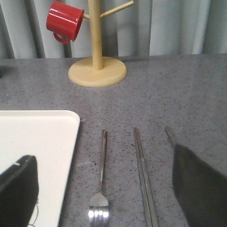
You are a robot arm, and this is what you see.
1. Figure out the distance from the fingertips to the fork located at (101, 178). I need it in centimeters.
23.5
